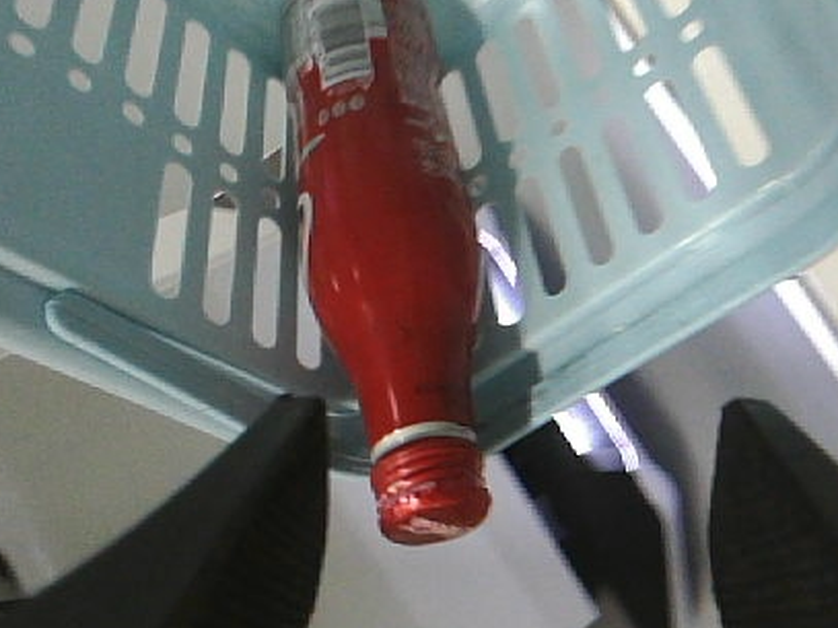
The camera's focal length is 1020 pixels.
1. Work out how much the end effector should move sideways and vertically to point at the basket.
5.0 centimeters right and 1.0 centimeters up.
2. Given the gripper's current pointing direction, how far ahead of the fingertips is the basket?
20.9 centimeters.
